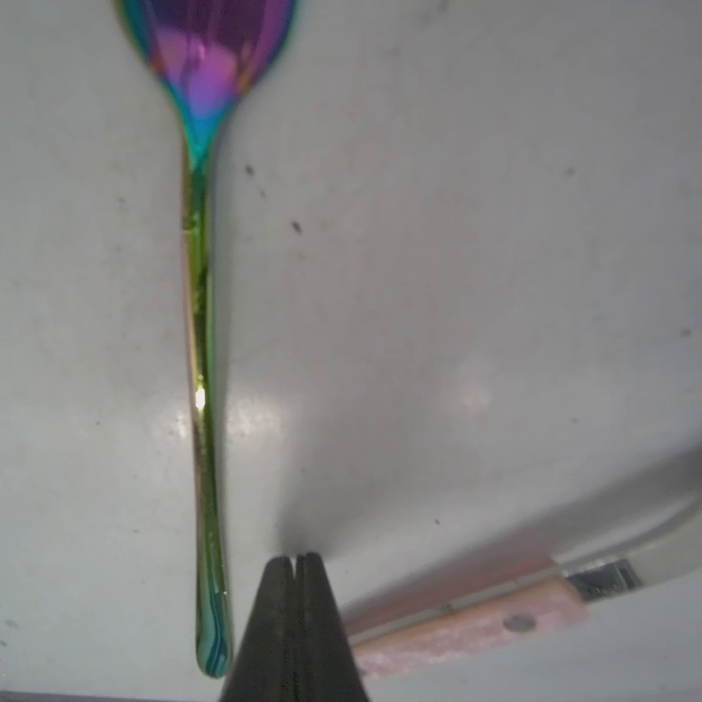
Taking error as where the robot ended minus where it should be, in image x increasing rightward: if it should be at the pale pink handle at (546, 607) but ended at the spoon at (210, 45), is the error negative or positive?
Negative
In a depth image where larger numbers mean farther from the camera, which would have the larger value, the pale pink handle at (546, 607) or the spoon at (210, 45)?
The pale pink handle
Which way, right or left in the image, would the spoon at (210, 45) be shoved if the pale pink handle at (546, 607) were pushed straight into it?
Left
